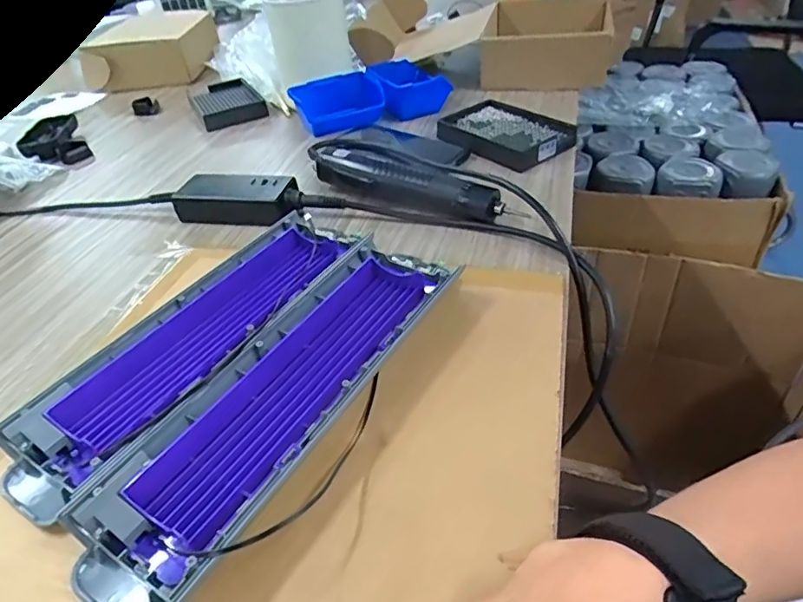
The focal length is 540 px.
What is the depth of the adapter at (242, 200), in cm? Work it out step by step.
Endpoints: (171, 200), (295, 204)
True size ≈ 12.5 cm
Apparent size = sqrt((295 - 171)^2 + (204 - 200)^2) = 124 px
Distance = focal length * true size / apparent size = 540 * 12.5 / 124 = 54.4 cm
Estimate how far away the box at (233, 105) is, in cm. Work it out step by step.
Endpoints: (195, 112), (260, 94)
True size ≈ 10.1 cm
Apparent size = sqrt((260 - 195)^2 + (112 - 94)^2) = 67 px
Distance = focal length * true size / apparent size = 540 * 10.1 / 67 = 81.4 cm
